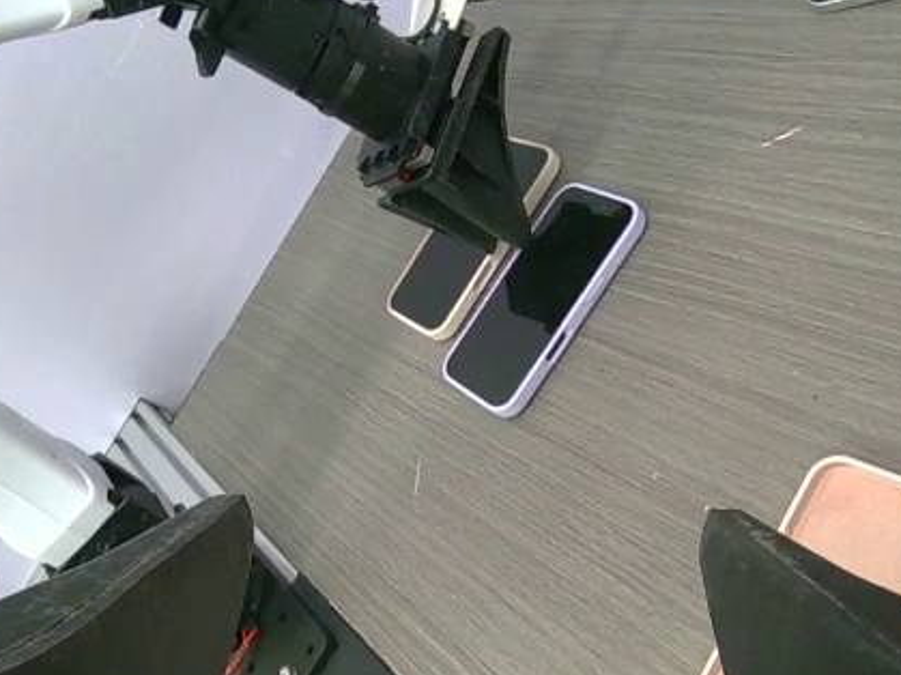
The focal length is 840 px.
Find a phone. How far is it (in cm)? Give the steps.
Location: (558, 274)
Endpoints: (473, 400), (612, 193)
Size in pixels = sqrt((612 - 473)**2 + (400 - 193)**2) = 249 px
Physical size ~ 15.2 cm
Distance from the camera = focal length * physical size / size in pixels = 840 * 15.2 / 249 = 51.3 cm
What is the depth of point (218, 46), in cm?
41.1
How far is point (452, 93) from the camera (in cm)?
46.3
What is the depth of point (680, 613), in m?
0.397
